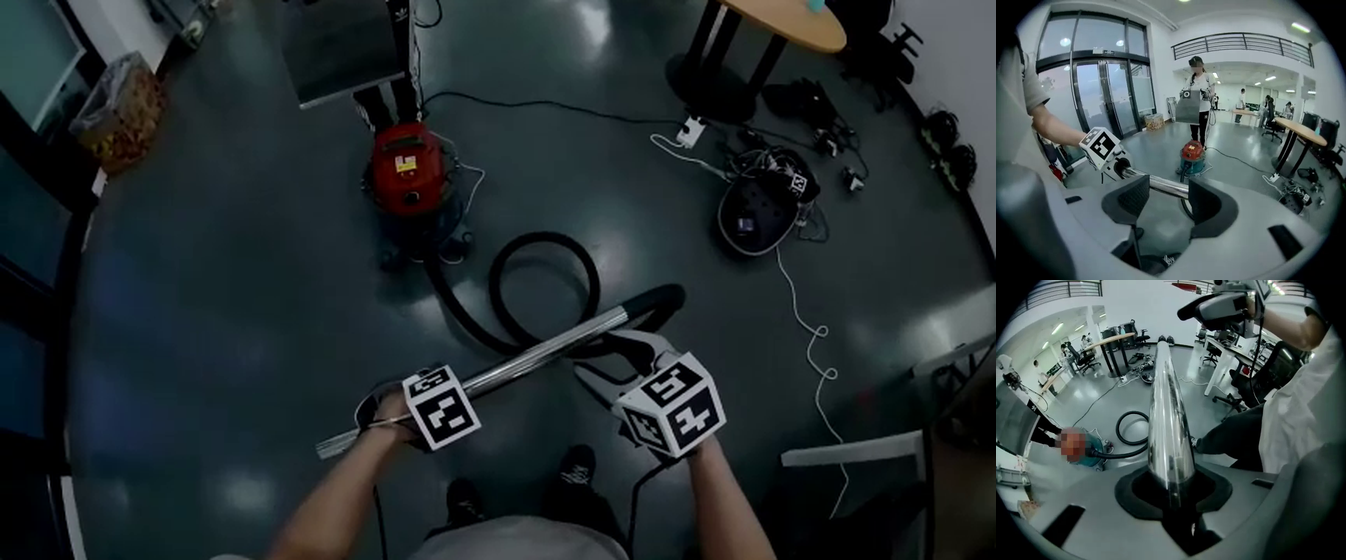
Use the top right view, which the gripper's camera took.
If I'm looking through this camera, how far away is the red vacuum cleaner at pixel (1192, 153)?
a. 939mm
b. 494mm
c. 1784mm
a. 939mm
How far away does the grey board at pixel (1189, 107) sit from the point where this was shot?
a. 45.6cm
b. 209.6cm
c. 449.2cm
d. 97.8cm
d. 97.8cm
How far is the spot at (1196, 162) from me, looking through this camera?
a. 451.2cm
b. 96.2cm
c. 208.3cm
b. 96.2cm
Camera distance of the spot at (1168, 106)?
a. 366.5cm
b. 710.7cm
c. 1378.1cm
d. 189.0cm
a. 366.5cm
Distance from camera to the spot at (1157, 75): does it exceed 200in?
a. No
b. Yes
a. No
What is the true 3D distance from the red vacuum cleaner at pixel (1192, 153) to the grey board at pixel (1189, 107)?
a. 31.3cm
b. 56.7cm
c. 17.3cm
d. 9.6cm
b. 56.7cm
